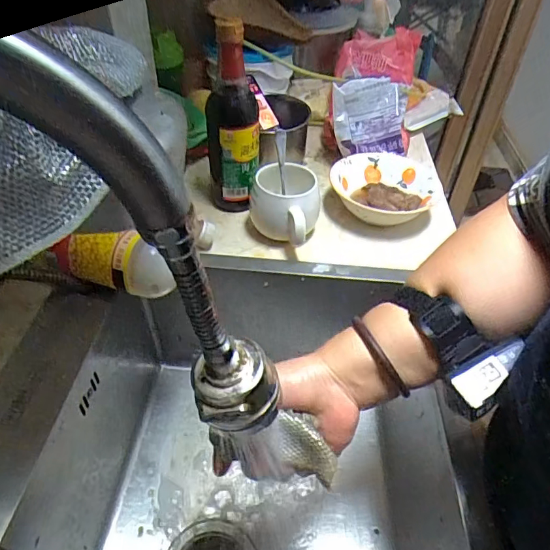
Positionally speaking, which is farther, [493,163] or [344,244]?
[493,163]

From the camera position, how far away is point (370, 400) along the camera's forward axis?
0.37 meters

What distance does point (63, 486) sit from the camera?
438mm

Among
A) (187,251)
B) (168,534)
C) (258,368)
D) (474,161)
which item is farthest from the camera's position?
(474,161)

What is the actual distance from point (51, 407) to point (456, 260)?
15.47 inches

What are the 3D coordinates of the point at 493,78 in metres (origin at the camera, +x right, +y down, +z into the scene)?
(0.561, -0.506, 1.145)

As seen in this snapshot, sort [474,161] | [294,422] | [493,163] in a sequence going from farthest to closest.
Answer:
[493,163], [474,161], [294,422]

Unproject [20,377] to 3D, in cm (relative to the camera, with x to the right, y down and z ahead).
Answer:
(-24.1, 9.8, 42.3)

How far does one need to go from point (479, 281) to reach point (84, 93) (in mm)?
302

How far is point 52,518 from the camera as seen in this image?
42.3 cm

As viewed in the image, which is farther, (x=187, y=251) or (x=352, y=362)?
(x=352, y=362)

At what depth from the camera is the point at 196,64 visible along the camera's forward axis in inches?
27.86

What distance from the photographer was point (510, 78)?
1.17 m

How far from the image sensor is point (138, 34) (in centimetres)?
51.7

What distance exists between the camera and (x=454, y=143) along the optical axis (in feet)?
4.18

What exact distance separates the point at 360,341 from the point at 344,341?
0.01m

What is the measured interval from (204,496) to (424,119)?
70.6 centimetres

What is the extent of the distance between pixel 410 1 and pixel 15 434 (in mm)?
1070

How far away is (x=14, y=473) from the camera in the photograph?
0.40 m

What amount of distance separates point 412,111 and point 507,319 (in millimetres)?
563

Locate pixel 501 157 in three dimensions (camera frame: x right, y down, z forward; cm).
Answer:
(112.1, -57.9, 220.3)

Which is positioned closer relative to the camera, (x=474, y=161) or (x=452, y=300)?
(x=452, y=300)

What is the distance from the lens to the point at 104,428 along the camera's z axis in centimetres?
49.0
